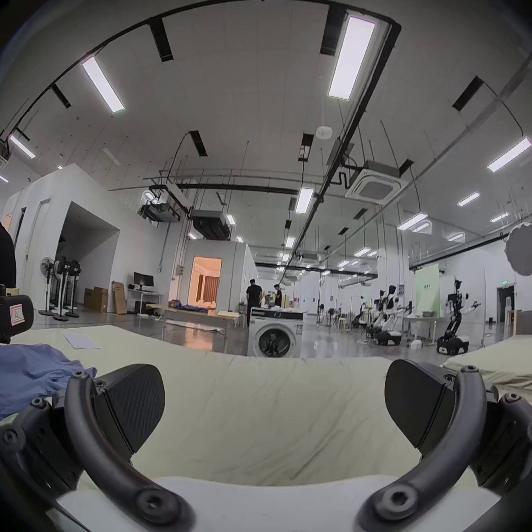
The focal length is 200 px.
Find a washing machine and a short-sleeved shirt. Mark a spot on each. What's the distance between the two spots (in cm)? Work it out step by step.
Washing machine: at (275, 329), depth ≈ 214.6 cm
Short-sleeved shirt: at (254, 291), depth ≈ 629.9 cm
Gap across the image ≈ 71.2 cm
Depth gap = 629.9 - 214.6 = 415.3 cm
Straight-line distance = sqrt(gap across the image^2 + depth gap^2) = sqrt(71.2^2 + 415.3^2) = 421.4 cm
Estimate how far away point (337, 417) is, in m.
0.47
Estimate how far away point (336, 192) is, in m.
7.13
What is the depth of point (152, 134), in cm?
436.9
